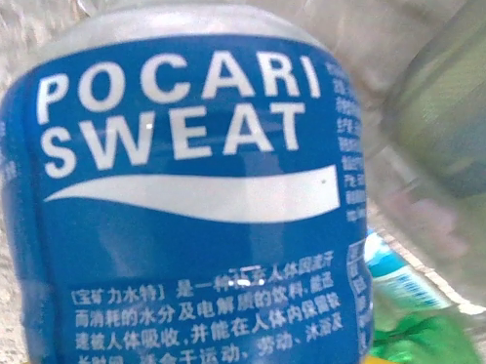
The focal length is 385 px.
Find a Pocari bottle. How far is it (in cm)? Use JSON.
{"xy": [182, 229], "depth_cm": 5.4}
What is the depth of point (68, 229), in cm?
5.7
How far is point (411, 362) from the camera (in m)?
0.177
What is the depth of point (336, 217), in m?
0.063
